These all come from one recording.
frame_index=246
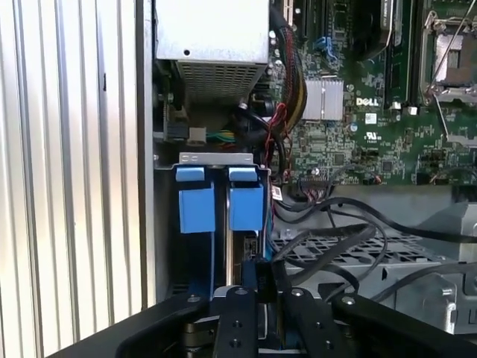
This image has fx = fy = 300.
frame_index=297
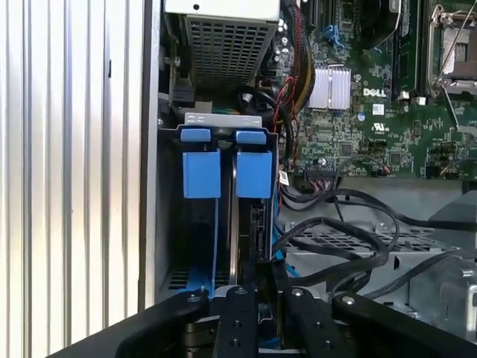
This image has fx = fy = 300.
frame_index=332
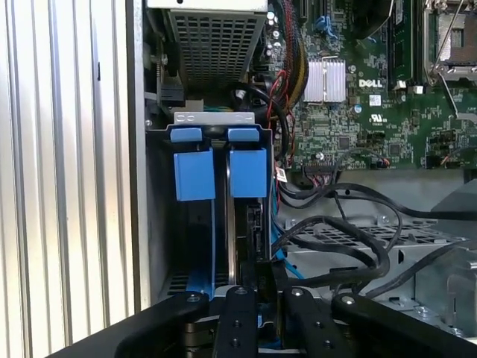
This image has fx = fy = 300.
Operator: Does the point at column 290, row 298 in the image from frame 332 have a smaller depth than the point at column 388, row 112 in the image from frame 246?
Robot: yes
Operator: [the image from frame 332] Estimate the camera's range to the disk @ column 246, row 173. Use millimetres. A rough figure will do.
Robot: 164
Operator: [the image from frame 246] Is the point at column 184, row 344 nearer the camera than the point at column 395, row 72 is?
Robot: yes
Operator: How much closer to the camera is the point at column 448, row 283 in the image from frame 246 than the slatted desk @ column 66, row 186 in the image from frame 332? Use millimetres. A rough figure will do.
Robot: 92
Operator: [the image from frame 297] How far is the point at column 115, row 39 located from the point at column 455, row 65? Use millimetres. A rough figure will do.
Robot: 376
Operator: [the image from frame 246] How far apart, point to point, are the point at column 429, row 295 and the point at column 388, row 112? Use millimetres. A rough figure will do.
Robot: 200
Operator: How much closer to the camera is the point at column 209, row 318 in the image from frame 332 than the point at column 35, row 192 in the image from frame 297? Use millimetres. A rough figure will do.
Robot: 195
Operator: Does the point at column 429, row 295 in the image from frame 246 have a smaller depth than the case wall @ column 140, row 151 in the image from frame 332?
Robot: no
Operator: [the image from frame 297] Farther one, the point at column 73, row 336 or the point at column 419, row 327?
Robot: point at column 73, row 336
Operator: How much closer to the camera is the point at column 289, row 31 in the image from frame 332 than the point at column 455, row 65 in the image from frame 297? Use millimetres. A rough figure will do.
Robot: 99
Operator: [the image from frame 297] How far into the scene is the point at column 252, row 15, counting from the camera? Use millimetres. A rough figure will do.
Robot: 159
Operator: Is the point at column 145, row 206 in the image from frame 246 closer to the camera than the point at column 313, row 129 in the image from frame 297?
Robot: yes
